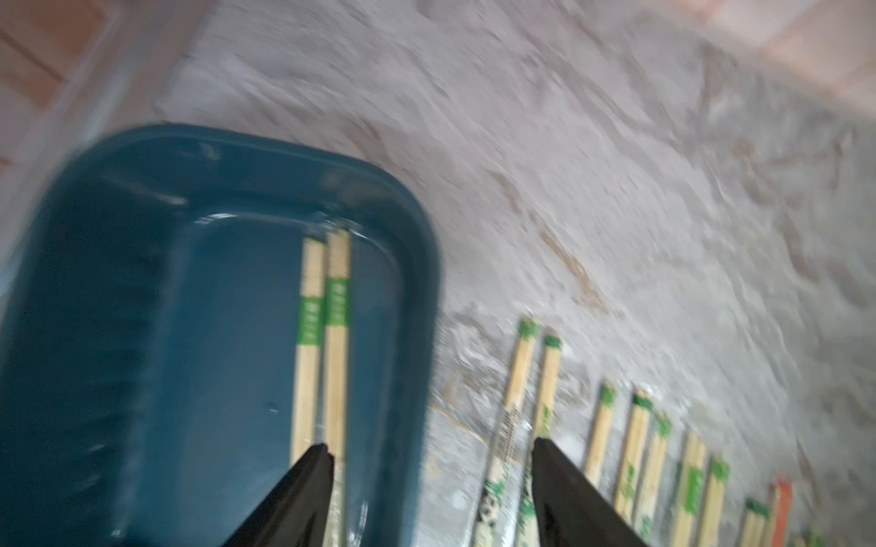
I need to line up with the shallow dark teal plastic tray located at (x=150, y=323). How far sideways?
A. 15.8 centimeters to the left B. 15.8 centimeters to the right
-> A
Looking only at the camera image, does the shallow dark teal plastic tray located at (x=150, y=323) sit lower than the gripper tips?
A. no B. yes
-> A
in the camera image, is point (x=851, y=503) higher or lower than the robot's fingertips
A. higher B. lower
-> B
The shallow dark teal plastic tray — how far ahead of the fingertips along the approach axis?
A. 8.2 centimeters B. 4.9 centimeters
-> A
